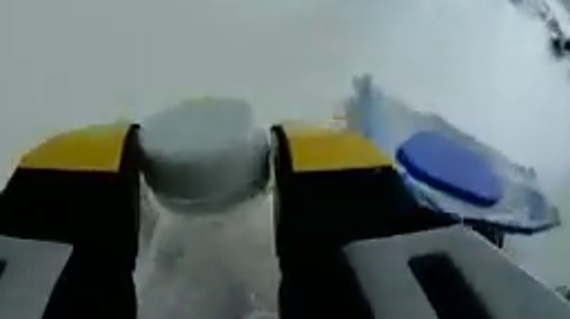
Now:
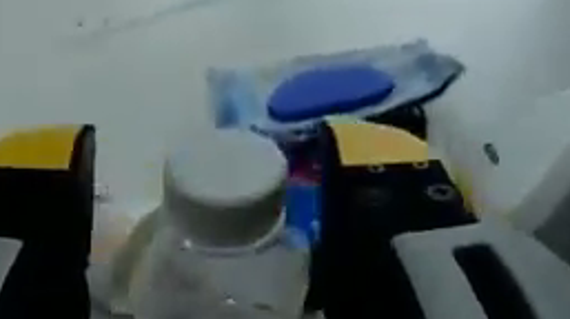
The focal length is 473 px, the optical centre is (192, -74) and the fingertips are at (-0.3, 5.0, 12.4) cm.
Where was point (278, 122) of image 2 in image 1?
[405, 173]
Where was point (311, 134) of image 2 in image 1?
[426, 204]
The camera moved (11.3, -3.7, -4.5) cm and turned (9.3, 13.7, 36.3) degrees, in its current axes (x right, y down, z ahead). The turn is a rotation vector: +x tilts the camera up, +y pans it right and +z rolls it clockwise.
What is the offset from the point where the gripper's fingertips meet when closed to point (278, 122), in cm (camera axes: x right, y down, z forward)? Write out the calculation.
Same point in image 1: (405, 173)
Lens distortion: too large to triangulate
Estimated depth ≈ 35.7 cm
Right of the camera ≈ 7.0 cm
Down from the camera ≈ 16.0 cm
From the fingertips = (right, down, depth) − fingertips = (7.0, 16.0, 35.7) − (-0.3, 5.0, 12.4) = (7.3, 11.0, 23.3) cm
If I closed now, would that point be between the fingertips? no
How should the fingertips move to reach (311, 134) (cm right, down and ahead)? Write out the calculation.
Same point in image 1: (426, 204)
Lens distortion: too large to triangulate
Estimated depth ≈ 32.6 cm
Right of the camera ≈ 9.0 cm
Down from the camera ≈ 15.7 cm
From the fingertips = (right, down, depth) − fingertips = (9.0, 15.7, 32.6) − (-0.3, 5.0, 12.4) = (9.3, 10.7, 20.2) cm
If I closed now, would that point be between the fingertips? no
